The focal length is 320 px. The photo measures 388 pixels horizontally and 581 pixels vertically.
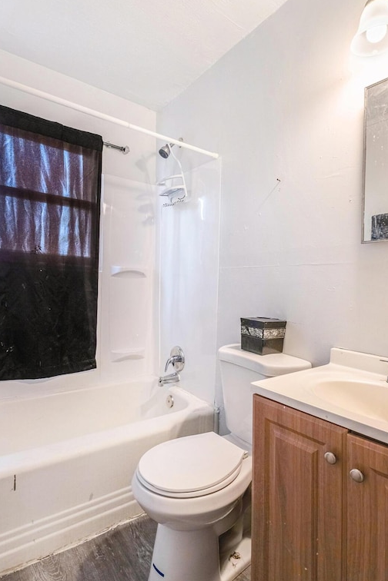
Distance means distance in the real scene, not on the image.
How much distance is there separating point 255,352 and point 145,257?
1.32m

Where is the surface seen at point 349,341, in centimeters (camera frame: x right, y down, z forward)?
(59, 19, 120)

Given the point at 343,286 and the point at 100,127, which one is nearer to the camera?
the point at 343,286

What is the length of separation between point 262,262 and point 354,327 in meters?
0.55

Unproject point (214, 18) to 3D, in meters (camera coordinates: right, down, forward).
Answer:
(0.10, -1.35, 1.57)

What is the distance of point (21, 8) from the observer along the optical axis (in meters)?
1.58

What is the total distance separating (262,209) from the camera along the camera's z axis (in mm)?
1589

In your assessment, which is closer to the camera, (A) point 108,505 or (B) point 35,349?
(A) point 108,505

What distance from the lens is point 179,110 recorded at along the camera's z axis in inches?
87.4

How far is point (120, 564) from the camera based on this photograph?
1.36 m

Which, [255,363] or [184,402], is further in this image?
[184,402]

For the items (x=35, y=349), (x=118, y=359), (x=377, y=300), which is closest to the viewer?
(x=377, y=300)

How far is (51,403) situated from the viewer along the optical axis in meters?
2.02

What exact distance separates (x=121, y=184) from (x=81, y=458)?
172cm

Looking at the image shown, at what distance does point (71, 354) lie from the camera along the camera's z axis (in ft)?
6.76

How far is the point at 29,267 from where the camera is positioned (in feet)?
6.23

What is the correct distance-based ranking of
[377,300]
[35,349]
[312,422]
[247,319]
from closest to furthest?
[312,422] → [377,300] → [247,319] → [35,349]

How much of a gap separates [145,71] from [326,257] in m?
1.65

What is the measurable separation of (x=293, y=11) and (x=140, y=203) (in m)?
1.44

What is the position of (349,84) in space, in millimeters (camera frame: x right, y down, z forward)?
(600, -791, 1192)

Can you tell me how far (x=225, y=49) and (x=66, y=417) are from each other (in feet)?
7.76

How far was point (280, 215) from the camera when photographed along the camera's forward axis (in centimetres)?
149

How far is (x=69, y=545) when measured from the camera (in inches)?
57.7
